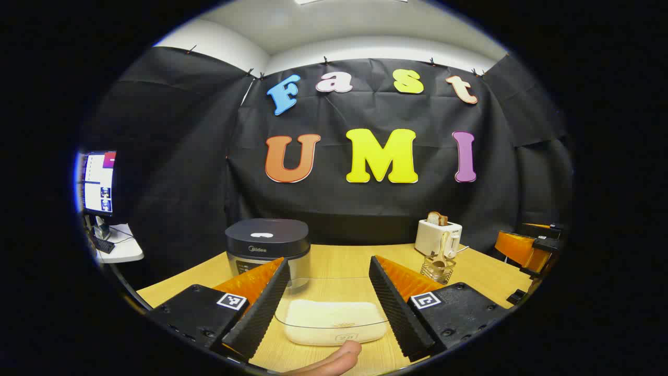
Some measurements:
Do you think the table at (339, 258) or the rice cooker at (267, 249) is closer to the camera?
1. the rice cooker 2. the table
1
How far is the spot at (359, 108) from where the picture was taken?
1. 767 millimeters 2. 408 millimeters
1
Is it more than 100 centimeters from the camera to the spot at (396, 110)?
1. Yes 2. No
2
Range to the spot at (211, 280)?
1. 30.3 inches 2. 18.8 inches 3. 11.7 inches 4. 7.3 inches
3
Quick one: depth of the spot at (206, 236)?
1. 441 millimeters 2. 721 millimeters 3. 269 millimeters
2
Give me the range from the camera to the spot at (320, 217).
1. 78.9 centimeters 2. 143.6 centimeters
1
